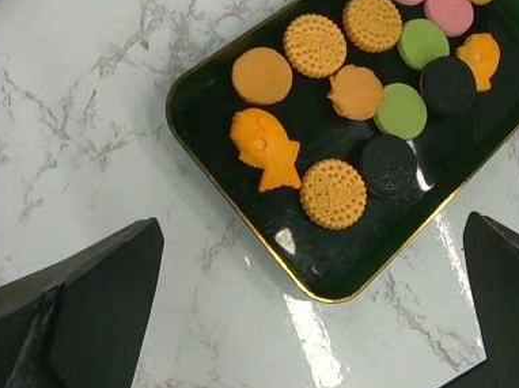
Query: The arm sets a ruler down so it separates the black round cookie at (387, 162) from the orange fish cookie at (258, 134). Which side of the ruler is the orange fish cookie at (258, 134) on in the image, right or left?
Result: left
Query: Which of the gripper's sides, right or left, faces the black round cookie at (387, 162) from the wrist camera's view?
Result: right
